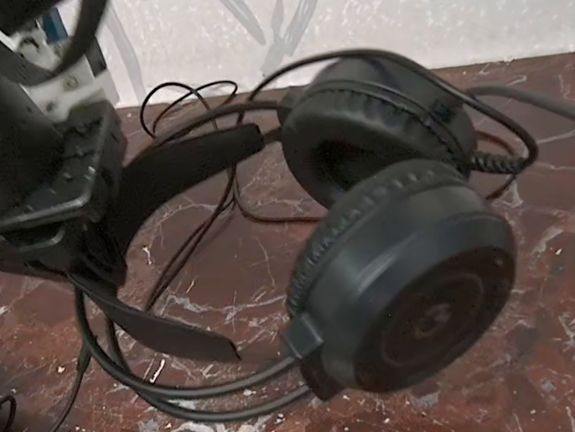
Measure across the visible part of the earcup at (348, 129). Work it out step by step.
True span ≈ 8.9 cm
Edge pixels: (283, 147), (456, 100)
Apparent span = √((456 - 283)² + (147 - 100)²) = 179 px
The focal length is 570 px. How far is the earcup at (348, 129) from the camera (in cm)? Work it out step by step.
Depth = focal length · true span / apparent span = 570 · 8.9 / 179 = 28.3 cm
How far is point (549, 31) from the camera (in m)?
0.62
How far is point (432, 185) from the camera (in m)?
0.23
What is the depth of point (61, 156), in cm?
27.8
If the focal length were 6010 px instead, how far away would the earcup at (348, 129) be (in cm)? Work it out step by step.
Depth = focal length · true span / apparent span = 6010 · 8.9 / 179 = 298.8 cm
